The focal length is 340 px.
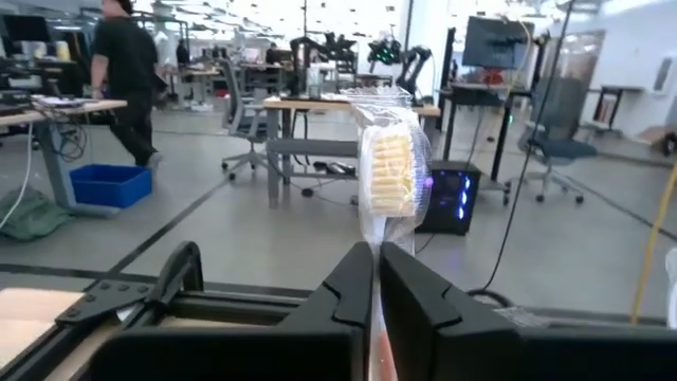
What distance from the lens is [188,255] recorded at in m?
0.382

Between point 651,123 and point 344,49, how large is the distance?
4698mm

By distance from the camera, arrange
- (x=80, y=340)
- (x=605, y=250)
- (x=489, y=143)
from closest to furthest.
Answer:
(x=80, y=340) < (x=605, y=250) < (x=489, y=143)

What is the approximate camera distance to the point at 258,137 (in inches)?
123.16

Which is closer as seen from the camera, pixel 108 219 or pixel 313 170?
pixel 108 219

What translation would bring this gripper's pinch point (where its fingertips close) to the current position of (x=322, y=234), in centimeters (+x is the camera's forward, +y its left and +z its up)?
(223.6, 14.1, -25.7)

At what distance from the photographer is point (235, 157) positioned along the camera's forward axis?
3.562m

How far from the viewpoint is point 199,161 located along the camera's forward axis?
3.764 m

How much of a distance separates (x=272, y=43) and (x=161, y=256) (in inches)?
150.66

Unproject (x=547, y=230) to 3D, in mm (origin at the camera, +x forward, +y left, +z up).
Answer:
(2557, -1548, -272)

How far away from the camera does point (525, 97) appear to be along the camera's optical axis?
2800 millimetres

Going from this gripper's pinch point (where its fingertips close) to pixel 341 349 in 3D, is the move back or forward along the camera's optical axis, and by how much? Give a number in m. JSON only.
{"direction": "back", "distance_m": 0.074}

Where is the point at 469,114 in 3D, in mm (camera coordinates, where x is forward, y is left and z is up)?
(3106, -1161, 718)

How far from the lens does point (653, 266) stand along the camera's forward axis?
83.65 inches

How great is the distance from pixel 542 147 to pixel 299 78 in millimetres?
2192

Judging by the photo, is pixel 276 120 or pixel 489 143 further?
pixel 489 143

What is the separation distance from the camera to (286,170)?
116.68 inches

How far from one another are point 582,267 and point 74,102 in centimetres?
331.6

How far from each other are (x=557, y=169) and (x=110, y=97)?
175.52 inches

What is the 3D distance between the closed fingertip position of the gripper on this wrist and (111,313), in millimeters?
309

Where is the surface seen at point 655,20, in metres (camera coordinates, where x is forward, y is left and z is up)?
(4.528, -4.173, 2.302)

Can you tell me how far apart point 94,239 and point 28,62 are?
2948 millimetres

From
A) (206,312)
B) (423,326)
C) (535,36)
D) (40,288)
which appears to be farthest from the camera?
(535,36)

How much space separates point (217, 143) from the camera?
14.830 feet

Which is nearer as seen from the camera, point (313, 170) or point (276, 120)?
point (276, 120)

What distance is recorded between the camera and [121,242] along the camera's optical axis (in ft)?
6.811

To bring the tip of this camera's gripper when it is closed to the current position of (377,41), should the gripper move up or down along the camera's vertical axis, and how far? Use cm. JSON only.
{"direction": "up", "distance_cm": 118.8}
